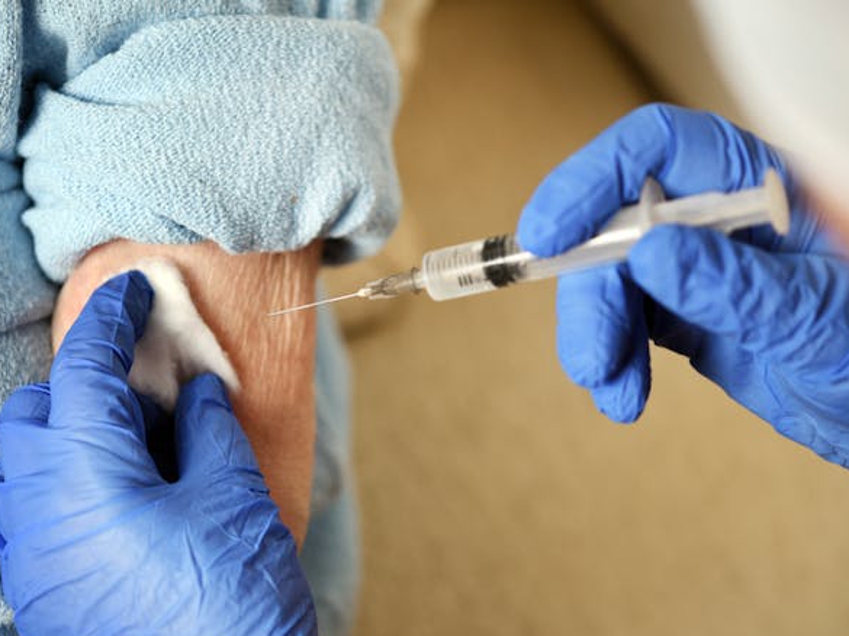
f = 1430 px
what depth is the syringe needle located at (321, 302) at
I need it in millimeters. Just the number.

423

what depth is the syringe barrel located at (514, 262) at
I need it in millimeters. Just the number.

384

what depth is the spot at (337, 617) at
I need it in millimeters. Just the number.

505

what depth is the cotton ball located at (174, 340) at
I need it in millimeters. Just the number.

414

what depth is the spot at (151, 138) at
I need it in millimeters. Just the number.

392

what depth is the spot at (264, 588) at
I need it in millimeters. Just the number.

385

